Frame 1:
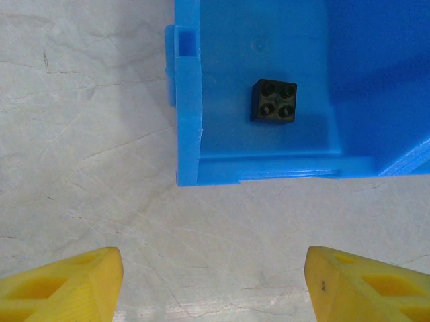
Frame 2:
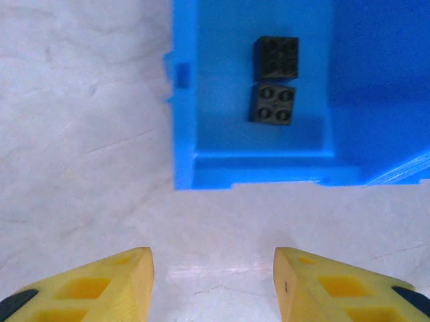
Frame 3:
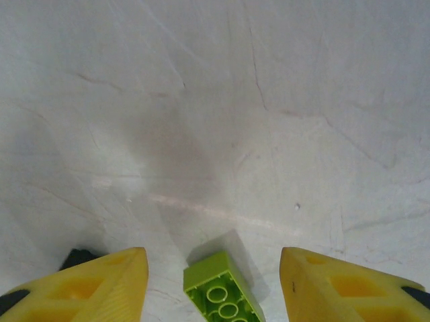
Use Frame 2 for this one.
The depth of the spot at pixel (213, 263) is 9.9 inches.
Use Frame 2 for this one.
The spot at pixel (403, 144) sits 6.3 inches from the camera.
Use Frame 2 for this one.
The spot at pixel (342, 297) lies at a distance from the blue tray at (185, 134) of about 3.3 inches.
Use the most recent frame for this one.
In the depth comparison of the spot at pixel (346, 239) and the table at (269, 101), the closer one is the table at (269, 101).
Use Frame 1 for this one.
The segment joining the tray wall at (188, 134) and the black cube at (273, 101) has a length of 4.5 inches.
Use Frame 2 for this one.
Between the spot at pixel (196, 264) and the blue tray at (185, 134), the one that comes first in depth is the blue tray at (185, 134).
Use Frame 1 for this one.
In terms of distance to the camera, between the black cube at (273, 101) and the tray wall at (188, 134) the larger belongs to the black cube.
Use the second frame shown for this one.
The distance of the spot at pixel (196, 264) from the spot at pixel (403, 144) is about 7.6 inches.
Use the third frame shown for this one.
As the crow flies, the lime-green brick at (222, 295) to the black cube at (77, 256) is 3.6 inches.
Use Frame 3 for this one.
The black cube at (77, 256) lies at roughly 6.1 inches from the camera.
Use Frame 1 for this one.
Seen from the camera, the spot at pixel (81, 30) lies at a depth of 8.2 inches.
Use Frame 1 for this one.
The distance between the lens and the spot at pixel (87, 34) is 8.2 inches.
